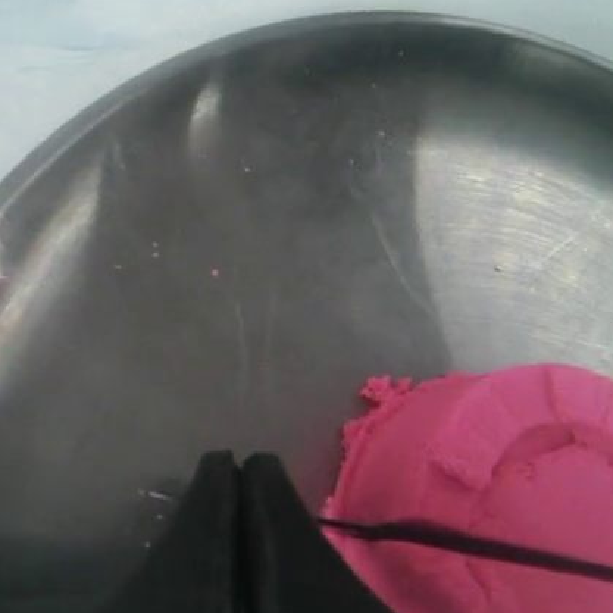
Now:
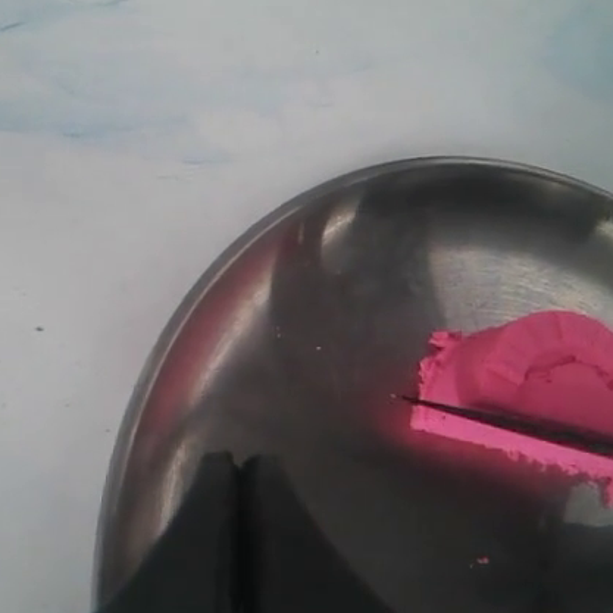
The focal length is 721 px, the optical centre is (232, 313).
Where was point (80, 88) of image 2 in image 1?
out of view
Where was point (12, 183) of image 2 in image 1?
out of view
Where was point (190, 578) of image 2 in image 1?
on the gripper
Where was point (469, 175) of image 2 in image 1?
[451, 45]
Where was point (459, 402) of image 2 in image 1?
moved
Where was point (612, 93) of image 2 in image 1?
out of view
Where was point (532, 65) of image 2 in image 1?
out of view
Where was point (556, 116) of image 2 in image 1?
out of view
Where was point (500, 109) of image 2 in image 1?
out of view
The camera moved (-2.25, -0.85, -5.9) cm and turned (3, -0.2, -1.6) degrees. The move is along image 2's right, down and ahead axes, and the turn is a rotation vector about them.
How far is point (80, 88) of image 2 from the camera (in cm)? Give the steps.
Match in image 1: out of view, so can't triangulate
Depth ≈ 22.2 cm
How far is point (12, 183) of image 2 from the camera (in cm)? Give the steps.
Match in image 1: out of view, so can't triangulate
Depth ≈ 20.4 cm
